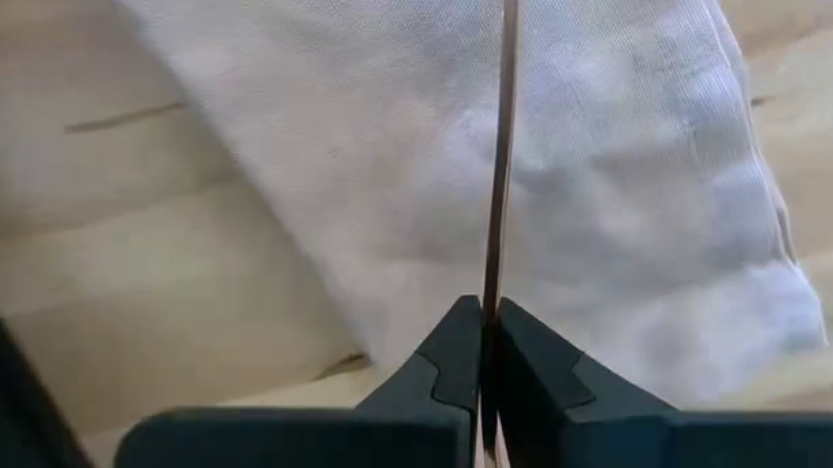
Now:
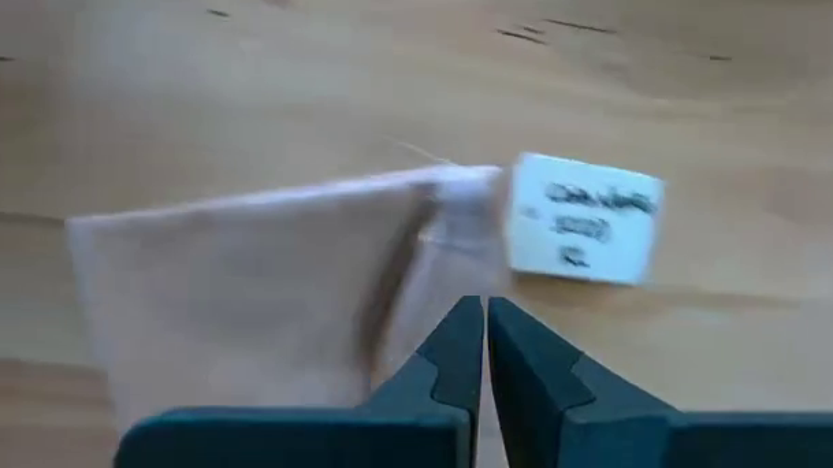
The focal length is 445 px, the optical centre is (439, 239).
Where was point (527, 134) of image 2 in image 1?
out of view
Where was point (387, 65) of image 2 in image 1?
out of view
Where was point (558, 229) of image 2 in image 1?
out of view
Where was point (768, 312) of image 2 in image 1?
out of view
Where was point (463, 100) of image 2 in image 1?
out of view
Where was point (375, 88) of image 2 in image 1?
out of view
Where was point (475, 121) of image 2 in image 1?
out of view
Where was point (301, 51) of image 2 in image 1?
out of view
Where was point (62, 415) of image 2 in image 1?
[59, 20]
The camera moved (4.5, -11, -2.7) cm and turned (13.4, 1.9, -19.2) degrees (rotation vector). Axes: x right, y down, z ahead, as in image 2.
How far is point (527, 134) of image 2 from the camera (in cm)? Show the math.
In image 1: out of view, so can't triangulate
Depth by eye ≈ 13.8 cm
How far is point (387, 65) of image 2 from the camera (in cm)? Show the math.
In image 1: out of view, so can't triangulate
Depth by eye ≈ 13.3 cm
